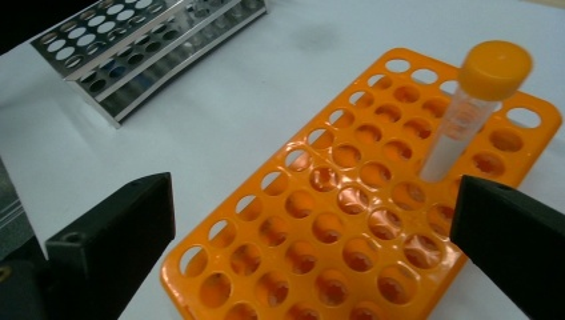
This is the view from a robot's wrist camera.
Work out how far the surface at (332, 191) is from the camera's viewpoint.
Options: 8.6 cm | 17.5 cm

17.5 cm

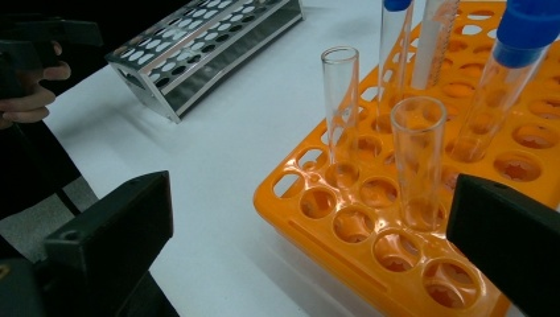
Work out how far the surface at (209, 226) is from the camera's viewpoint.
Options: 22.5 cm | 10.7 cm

22.5 cm

